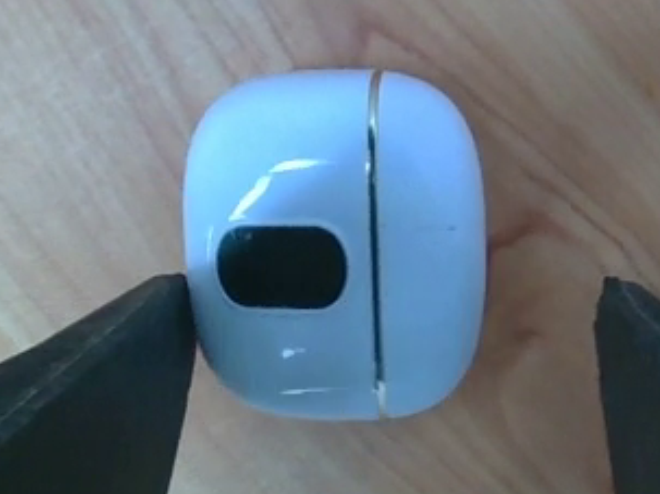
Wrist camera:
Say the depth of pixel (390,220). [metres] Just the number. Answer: 0.130
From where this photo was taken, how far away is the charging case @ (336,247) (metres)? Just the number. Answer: 0.131
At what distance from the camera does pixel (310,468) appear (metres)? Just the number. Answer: 0.169
